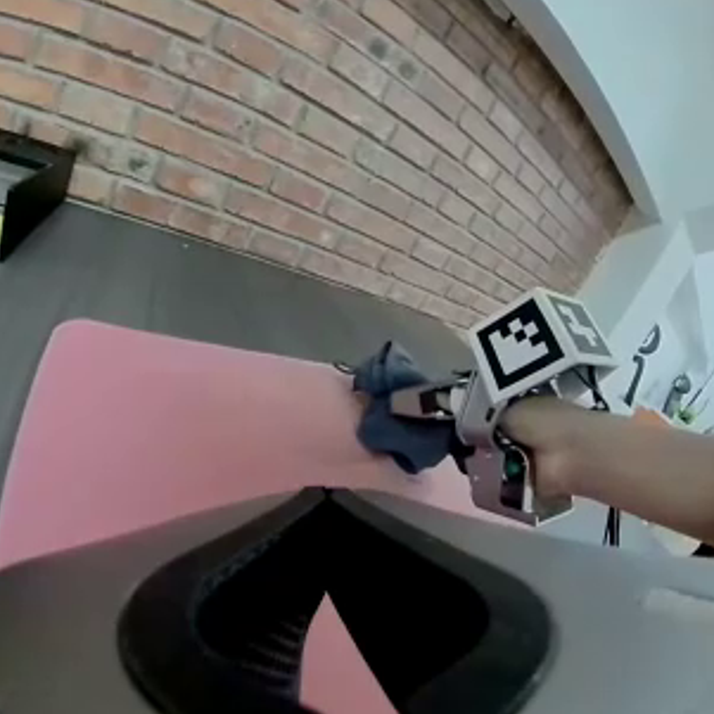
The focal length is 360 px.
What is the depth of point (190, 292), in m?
0.44
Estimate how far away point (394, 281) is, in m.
0.83
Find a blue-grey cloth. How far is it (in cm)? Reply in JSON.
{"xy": [416, 442], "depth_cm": 31.9}
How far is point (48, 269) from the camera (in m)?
0.33
